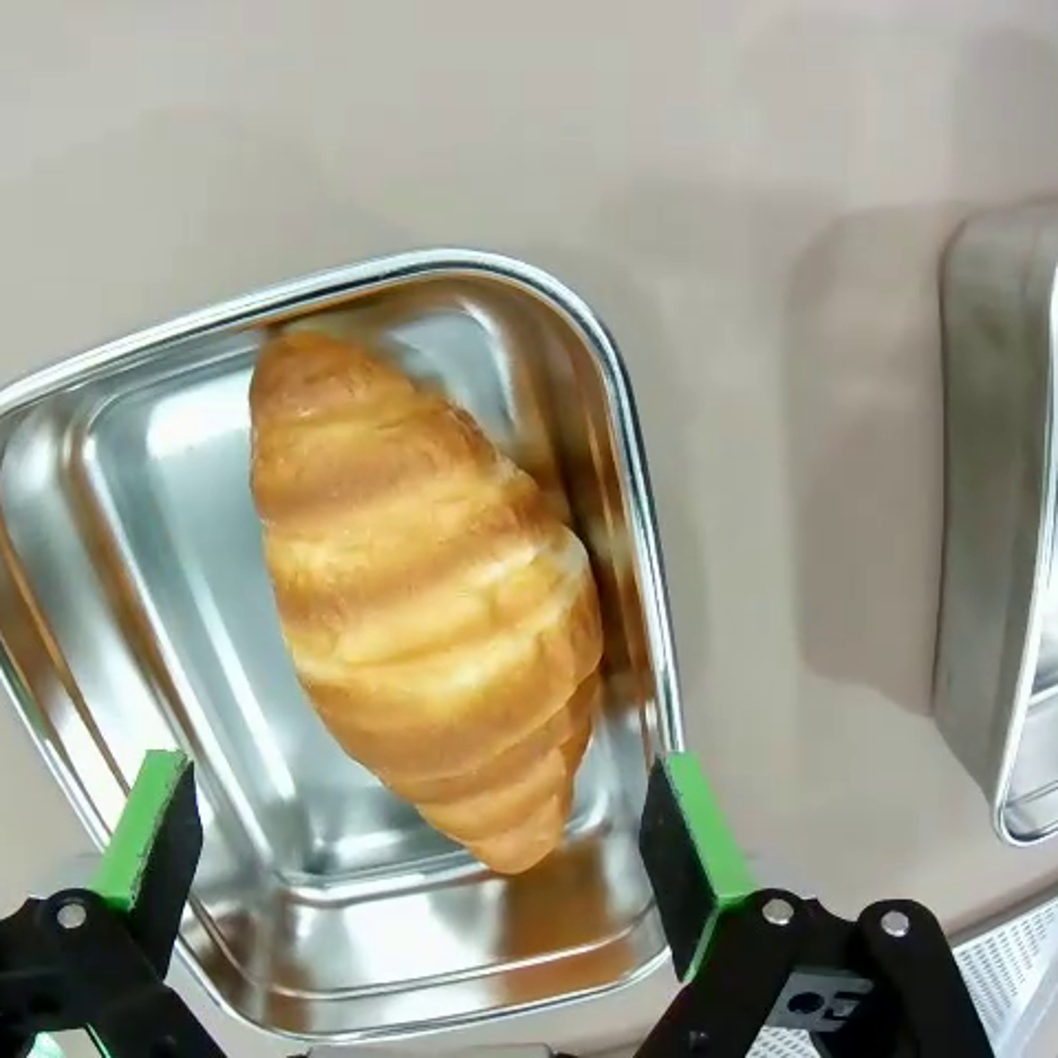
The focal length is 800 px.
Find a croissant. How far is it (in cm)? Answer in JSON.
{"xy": [419, 598], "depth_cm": 15.3}
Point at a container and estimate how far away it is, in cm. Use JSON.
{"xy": [45, 532], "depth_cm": 16.1}
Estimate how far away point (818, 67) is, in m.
0.15
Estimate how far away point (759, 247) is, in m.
0.17
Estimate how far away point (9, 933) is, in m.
0.09
